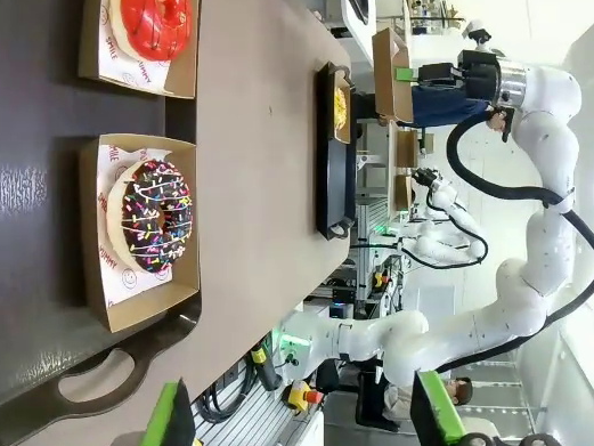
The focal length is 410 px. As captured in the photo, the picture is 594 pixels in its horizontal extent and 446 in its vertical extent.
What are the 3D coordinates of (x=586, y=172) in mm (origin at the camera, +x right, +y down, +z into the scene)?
(2698, -513, 3187)

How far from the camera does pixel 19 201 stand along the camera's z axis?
0.235 m

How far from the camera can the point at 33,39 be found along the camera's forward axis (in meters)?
0.228

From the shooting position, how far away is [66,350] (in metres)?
0.273

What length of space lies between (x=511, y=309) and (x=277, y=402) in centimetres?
67.8

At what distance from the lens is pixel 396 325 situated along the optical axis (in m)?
1.029

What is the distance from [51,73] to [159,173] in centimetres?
12.1

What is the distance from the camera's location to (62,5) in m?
0.244

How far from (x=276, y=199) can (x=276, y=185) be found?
0.073ft

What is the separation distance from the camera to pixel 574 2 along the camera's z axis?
126.39 inches

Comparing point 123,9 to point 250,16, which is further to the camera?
point 250,16

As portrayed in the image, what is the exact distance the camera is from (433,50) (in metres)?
4.122

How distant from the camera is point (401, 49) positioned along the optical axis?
651 millimetres

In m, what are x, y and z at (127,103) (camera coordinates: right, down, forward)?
(-0.149, -0.105, 0.331)

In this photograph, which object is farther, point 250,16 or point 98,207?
point 250,16

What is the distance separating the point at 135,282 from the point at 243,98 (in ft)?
1.007

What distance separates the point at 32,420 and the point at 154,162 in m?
0.220

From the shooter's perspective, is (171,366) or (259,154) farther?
(259,154)

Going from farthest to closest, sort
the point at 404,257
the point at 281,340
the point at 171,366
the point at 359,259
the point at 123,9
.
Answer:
1. the point at 404,257
2. the point at 359,259
3. the point at 281,340
4. the point at 171,366
5. the point at 123,9

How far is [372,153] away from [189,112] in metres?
2.449

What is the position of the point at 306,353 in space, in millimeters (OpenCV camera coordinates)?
(22, 345, 1061)

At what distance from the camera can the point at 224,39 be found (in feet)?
1.575

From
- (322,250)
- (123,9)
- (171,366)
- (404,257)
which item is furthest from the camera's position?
(404,257)
